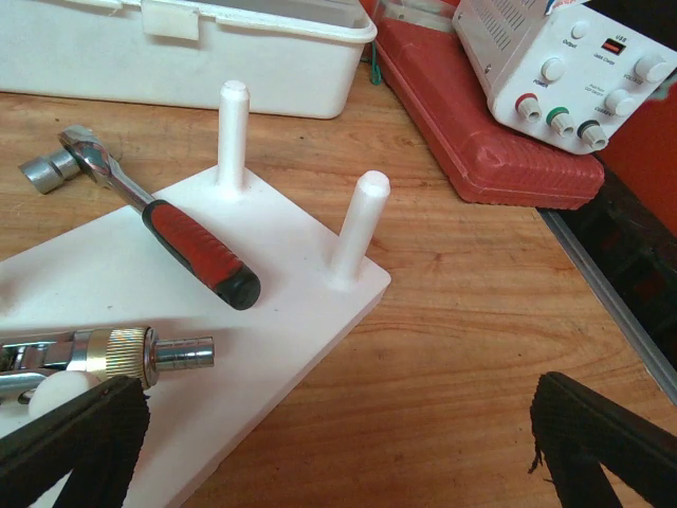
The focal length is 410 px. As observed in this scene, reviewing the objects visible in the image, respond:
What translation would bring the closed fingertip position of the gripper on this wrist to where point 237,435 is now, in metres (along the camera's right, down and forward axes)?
(-0.036, 0.033, 0.051)

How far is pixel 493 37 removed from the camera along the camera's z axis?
0.30 meters

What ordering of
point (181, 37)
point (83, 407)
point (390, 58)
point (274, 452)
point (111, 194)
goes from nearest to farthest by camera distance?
1. point (83, 407)
2. point (274, 452)
3. point (111, 194)
4. point (181, 37)
5. point (390, 58)

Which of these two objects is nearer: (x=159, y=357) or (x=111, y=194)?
(x=159, y=357)

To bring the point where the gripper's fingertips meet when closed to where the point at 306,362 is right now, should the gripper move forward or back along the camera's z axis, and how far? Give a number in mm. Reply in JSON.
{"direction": "forward", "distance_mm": 72}

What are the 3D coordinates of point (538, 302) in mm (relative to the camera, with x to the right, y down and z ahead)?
(121, 30, 243)

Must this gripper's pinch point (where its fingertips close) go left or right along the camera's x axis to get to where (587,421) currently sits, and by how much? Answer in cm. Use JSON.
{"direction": "right", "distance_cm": 4.5}

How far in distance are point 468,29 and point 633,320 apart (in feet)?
0.89

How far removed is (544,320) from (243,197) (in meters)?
0.18

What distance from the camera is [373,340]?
0.20 meters

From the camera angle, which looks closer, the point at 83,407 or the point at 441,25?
the point at 83,407

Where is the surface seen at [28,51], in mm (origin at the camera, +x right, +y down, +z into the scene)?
(-181, -118, 240)

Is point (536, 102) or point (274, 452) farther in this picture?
point (536, 102)

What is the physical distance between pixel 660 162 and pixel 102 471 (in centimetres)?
39.4

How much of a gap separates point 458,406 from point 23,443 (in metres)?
0.17

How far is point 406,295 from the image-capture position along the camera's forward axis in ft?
0.73

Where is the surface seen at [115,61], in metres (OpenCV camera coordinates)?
(-0.137, -0.119, 0.255)

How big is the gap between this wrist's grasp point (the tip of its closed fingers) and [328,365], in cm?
9.1

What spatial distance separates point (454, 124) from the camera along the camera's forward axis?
11.45 inches

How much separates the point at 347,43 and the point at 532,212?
18.0cm

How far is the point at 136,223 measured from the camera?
195 millimetres

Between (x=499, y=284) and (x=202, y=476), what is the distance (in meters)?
0.19

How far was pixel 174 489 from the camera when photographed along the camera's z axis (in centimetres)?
12.8

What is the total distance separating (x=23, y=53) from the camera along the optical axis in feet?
0.79

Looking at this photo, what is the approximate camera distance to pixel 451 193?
0.976ft

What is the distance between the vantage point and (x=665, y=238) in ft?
0.96

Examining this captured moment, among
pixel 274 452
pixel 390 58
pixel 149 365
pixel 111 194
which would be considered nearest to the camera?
pixel 149 365
